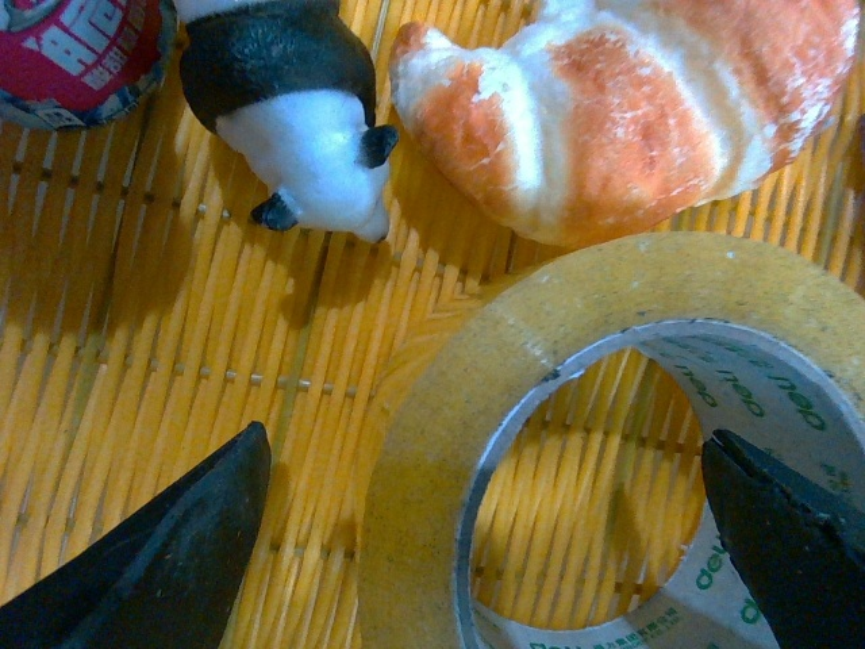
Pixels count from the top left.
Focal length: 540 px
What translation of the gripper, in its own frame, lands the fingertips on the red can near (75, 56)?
left: 7cm, up: 6cm, forward: 3cm
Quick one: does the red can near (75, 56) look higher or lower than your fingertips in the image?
higher
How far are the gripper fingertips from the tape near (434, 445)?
2cm
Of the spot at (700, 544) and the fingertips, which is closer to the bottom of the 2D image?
the spot at (700, 544)
